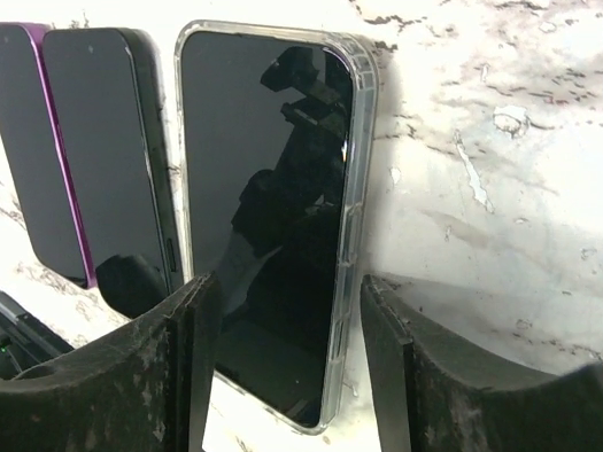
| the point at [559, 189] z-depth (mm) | 108 |
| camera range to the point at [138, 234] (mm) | 211 |
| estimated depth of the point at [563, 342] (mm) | 118 |
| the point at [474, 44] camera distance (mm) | 109 |
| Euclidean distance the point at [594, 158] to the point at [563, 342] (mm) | 50 |
